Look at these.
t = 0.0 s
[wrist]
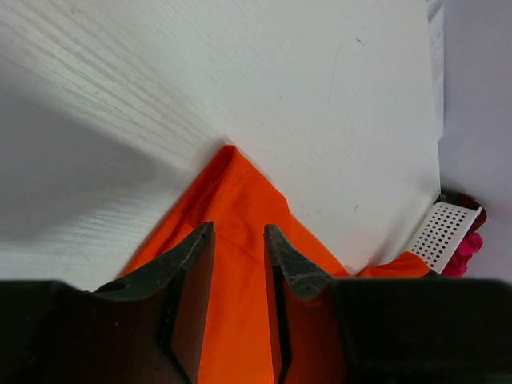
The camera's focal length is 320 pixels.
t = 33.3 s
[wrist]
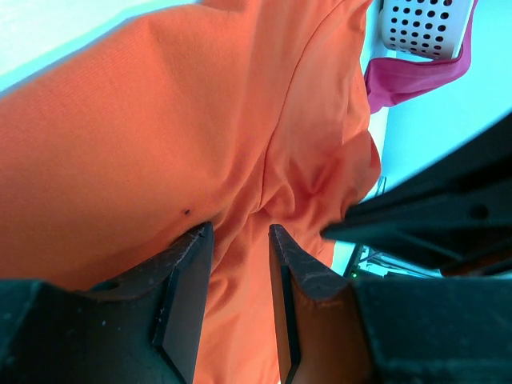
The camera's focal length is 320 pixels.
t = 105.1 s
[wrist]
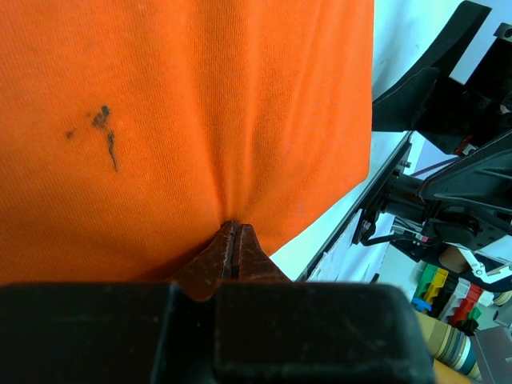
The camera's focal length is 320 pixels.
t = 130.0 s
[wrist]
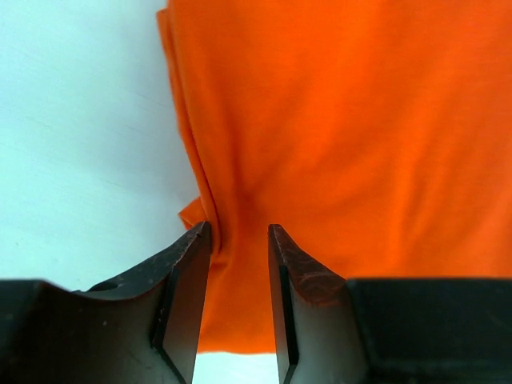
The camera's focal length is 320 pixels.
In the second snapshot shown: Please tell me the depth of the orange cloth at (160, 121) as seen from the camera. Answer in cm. The camera is 11.0cm from the orange cloth at (160, 121).
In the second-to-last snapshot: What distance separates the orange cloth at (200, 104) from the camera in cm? About 9.8cm from the camera.
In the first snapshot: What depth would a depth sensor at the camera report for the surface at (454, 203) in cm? It's 74.4cm away.
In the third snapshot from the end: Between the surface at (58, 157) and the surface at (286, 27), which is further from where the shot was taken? The farther one is the surface at (286, 27).
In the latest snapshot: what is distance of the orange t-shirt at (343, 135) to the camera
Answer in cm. Maybe 16.3cm.
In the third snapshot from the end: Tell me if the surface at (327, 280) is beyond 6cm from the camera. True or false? True
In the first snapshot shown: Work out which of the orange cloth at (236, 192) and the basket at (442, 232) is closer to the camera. That would be the orange cloth.
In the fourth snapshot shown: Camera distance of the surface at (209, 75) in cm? It's about 14.8cm away.
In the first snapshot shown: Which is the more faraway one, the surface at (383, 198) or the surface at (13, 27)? The surface at (383, 198), it's more distant.
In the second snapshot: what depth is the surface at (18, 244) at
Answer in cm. It's about 8.0cm away.
